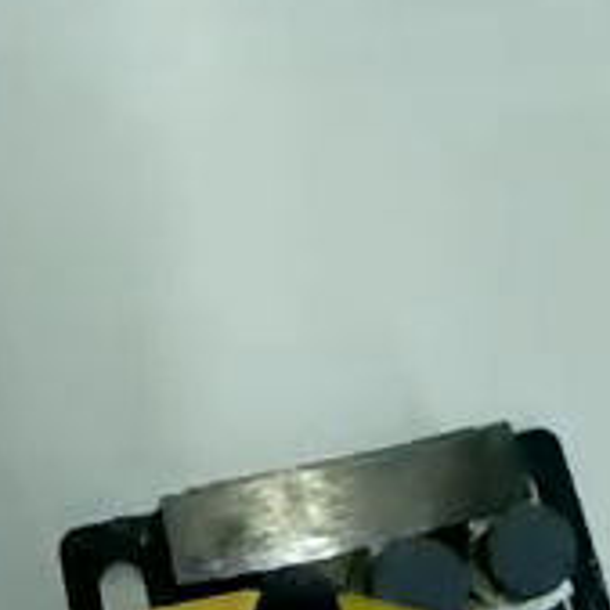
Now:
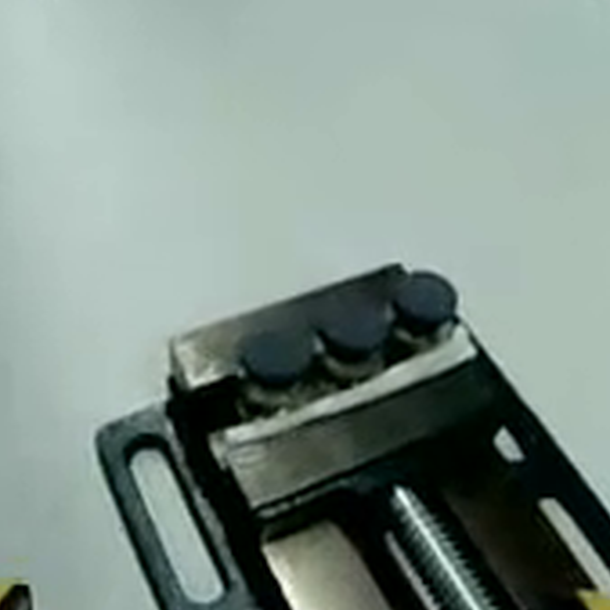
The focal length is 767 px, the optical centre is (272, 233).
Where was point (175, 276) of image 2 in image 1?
[213, 304]
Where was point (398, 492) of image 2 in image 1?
out of view
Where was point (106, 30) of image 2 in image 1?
out of view
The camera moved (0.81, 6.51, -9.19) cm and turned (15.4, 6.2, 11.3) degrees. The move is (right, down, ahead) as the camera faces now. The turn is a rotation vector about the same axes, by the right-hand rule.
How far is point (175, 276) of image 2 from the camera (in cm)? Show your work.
In image 1: (213, 304)
Lens distortion: small
Corrected for the turn = (213, 304) rotated by (-15.4, -6.2, -11.3) degrees = (160, 544)
Parallax in y = 544 - 276 = 268 px
Pixels from centre = 544 - 233 = 311 px
Depth = (focal length * move down - pixels from centre * move ahead) / parallax = (767 * 6.51 - 311 * (-9.19)) / 268 = (4993.17 - (-2858.09)) / 268 = 7851.26 / 268 = 29.3 cm
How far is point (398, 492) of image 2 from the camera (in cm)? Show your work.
In image 1: out of view, so can't triangulate
Estimated depth ≈ 19.3 cm
